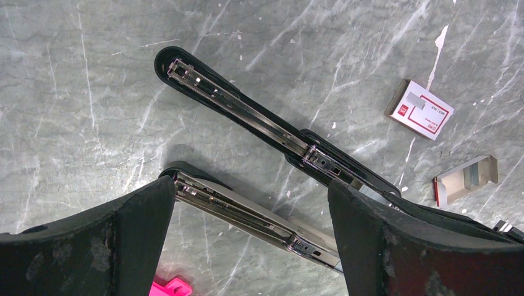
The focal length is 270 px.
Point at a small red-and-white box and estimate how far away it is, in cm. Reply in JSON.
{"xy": [417, 109], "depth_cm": 26.7}
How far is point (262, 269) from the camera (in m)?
0.299
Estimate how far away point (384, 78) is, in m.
0.259
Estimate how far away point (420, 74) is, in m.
0.268
